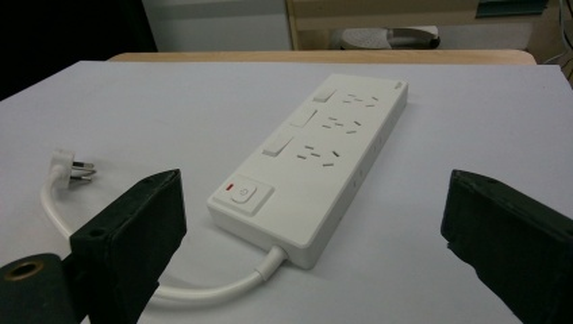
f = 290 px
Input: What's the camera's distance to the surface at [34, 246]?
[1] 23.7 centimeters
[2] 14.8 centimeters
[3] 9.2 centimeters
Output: [1] 23.7 centimeters
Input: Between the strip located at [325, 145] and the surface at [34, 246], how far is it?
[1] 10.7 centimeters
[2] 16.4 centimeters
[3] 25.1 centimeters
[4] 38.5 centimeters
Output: [3] 25.1 centimeters
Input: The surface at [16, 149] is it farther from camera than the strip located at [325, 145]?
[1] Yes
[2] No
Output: [1] Yes
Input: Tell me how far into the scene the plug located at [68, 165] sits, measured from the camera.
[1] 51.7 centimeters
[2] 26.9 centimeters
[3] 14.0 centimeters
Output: [2] 26.9 centimeters
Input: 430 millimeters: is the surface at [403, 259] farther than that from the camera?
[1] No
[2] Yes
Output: [1] No
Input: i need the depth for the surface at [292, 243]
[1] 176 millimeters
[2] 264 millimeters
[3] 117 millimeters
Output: [1] 176 millimeters
